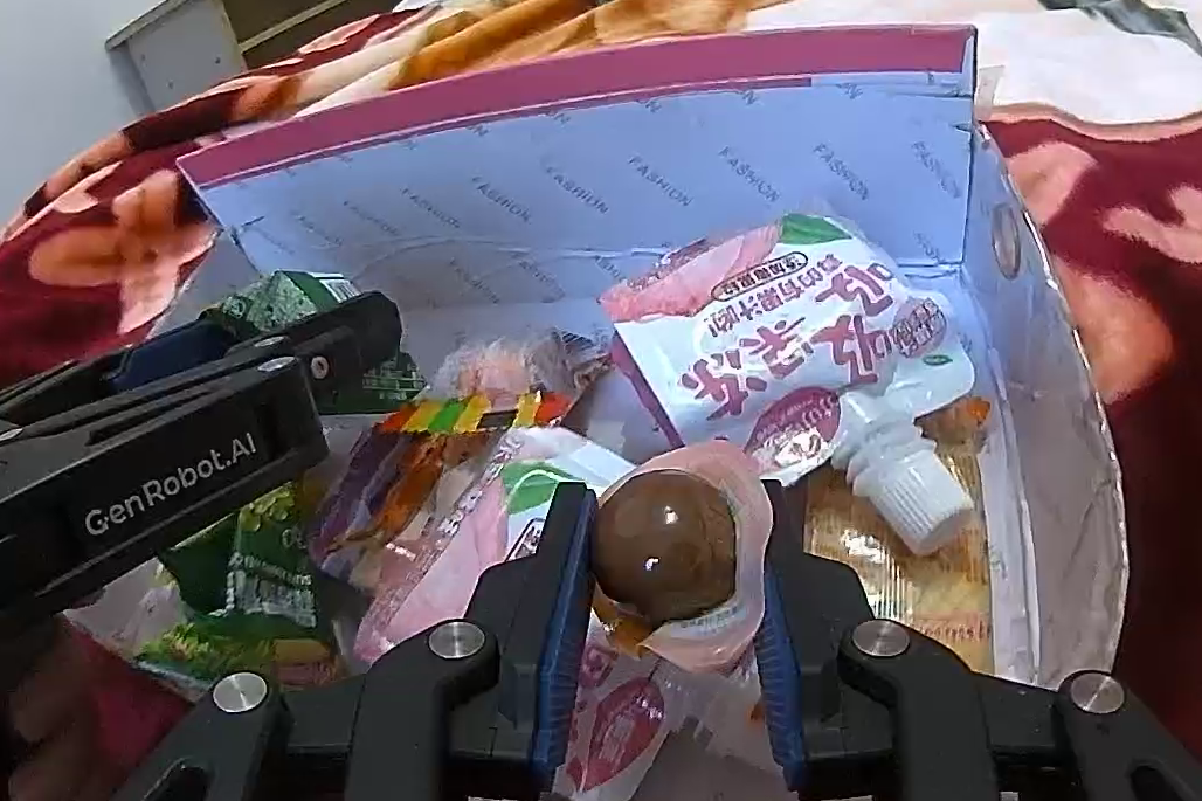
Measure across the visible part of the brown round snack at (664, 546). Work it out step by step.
Actual span ~ 2.4 cm
Edges: (662, 470), (666, 621)
Apparent span = sqrt((666 - 662)**2 + (621 - 470)**2) = 151 px
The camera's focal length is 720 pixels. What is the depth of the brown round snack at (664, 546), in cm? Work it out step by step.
Depth = focal length * actual span / apparent span = 720 * 2.4 / 151 = 11.4 cm
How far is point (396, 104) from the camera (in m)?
0.201
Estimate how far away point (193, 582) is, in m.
0.137
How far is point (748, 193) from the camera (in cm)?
20.8
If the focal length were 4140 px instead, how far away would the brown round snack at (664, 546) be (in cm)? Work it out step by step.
Depth = focal length * actual span / apparent span = 4140 * 2.4 / 151 = 65.8 cm
